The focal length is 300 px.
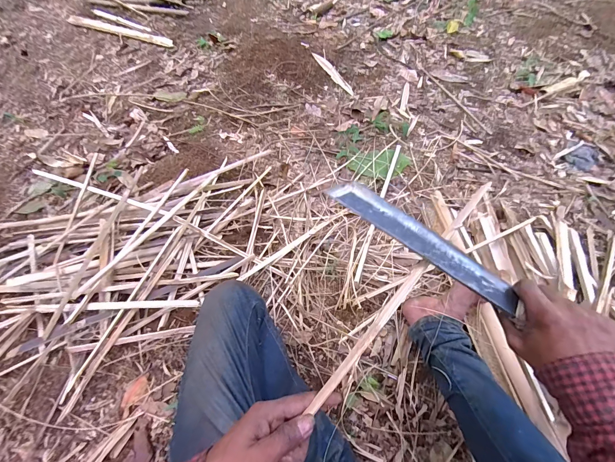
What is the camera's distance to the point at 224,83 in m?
1.131

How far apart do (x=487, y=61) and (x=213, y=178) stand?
1.195 metres

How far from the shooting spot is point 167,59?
1.253 meters

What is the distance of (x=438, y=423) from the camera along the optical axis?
544 millimetres

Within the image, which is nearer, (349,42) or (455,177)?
(455,177)

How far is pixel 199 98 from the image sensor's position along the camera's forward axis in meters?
1.095

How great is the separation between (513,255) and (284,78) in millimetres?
945

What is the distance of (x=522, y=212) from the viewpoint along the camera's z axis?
79.8 centimetres

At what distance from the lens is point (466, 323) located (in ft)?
2.102

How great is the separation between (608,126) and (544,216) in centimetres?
56.6

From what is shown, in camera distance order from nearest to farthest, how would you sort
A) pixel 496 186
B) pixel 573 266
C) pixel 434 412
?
pixel 434 412 → pixel 573 266 → pixel 496 186

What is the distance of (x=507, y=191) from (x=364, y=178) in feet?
1.318

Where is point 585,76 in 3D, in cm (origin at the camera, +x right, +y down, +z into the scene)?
(107.1, -59.2, 114.6)

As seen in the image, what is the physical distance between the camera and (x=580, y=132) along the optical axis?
0.991m

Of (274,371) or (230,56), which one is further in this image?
(230,56)

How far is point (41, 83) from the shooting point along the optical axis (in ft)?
3.839

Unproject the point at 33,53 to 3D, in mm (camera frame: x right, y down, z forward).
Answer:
(-1174, -757, 1275)

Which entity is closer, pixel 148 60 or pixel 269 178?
pixel 269 178

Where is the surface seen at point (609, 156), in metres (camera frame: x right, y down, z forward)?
(0.944, -0.234, 0.932)

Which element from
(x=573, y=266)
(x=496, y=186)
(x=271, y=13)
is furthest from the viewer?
(x=271, y=13)

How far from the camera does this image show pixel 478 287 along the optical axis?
0.325 m

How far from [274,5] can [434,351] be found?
170.6 cm

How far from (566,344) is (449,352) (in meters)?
0.273
